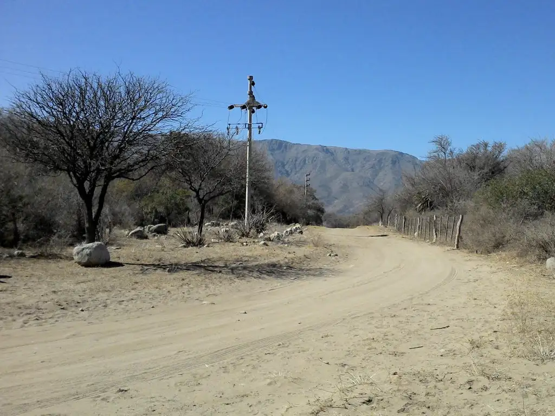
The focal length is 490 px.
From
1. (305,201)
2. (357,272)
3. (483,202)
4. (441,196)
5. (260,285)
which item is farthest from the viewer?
(305,201)

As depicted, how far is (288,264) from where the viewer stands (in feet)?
53.0

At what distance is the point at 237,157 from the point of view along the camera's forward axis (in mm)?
34531

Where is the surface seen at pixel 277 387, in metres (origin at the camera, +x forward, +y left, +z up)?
(5.66, 0.00, -2.09)

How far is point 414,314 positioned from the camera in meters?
9.27

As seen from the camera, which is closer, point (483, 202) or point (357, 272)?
point (357, 272)

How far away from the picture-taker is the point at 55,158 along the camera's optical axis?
14.3 metres

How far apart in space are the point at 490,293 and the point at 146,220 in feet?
87.6

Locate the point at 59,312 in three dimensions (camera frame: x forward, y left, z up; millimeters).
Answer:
(9031, 4042, -1933)

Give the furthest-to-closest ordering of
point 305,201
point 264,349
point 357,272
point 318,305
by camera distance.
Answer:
point 305,201 → point 357,272 → point 318,305 → point 264,349

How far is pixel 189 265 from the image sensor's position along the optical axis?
49.2 ft

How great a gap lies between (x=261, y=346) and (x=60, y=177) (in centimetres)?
1889

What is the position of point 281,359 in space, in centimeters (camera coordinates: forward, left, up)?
(671, -5, -209)

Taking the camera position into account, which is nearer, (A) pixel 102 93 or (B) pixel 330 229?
(A) pixel 102 93

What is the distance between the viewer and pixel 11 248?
17.6 meters

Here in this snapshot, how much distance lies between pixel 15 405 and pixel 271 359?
3107mm

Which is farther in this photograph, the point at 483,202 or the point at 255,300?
the point at 483,202

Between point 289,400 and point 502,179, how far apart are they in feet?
85.2

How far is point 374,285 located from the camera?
12.6 metres

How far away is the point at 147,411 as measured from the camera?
5059 mm

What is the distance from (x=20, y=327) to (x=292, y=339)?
4440 mm

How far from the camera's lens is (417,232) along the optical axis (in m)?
31.1

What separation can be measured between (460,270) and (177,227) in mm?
19364
